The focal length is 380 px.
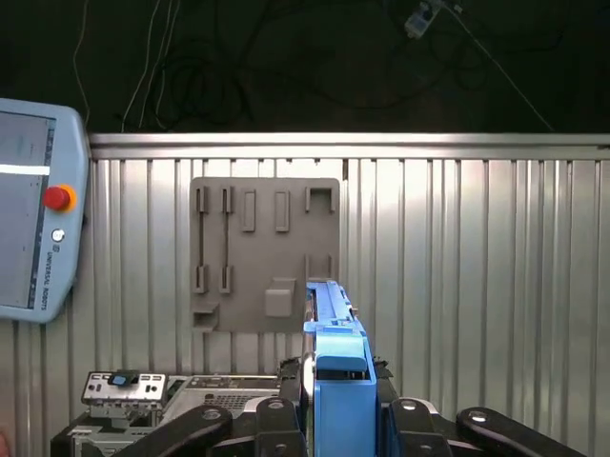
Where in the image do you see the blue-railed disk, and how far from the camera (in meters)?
(336, 367), 0.125 meters

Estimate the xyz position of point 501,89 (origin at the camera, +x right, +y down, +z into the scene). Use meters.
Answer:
(0.713, -0.523, 1.352)

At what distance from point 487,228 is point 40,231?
618mm

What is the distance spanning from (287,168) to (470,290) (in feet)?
1.030

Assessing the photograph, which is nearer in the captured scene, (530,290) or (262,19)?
(530,290)

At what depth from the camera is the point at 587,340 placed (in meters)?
0.536

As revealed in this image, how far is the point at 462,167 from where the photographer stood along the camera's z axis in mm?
532

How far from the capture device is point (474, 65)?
1.349 meters

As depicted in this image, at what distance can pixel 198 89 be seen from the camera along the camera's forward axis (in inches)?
53.76

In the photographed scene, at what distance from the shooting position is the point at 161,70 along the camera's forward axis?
1370 mm

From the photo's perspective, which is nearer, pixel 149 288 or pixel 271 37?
pixel 149 288

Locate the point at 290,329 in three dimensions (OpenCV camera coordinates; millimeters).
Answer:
(-21, 137, 535)

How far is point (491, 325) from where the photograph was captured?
1.758 ft

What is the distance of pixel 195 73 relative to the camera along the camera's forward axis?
1.365 metres

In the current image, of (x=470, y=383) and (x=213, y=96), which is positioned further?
(x=213, y=96)

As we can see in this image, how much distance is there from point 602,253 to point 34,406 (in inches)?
33.45

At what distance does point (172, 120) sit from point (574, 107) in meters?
1.462

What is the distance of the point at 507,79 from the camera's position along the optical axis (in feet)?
4.433
